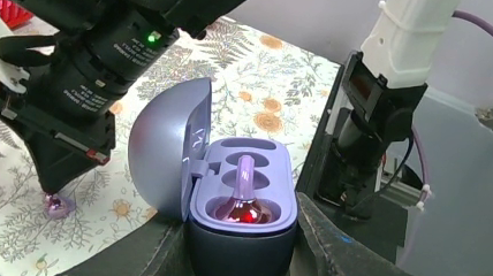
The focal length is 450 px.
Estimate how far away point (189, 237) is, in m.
0.112
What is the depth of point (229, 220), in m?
0.111
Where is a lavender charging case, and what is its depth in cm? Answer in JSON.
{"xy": [183, 175], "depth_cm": 10.6}
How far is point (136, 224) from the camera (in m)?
0.435
